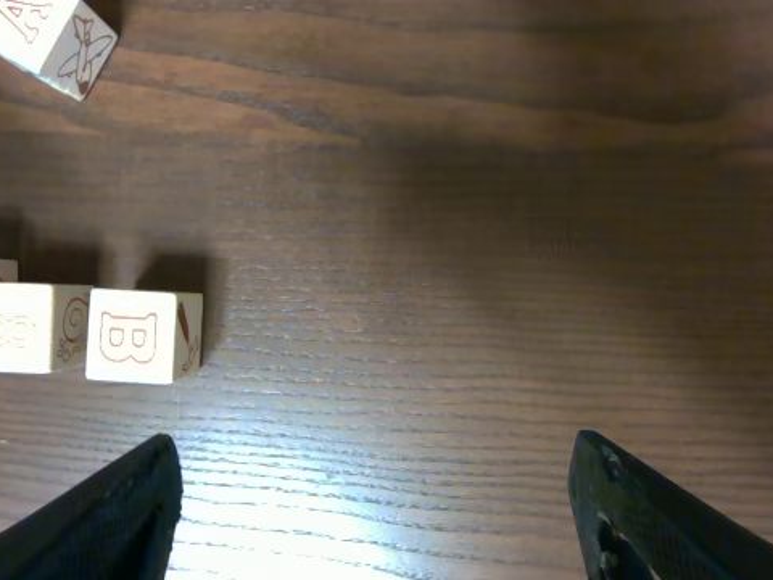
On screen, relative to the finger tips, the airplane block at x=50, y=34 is higher.
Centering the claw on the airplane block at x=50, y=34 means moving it 0.108 meters to the left and 0.076 meters up.
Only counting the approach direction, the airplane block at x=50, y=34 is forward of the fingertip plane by 0.123 meters.
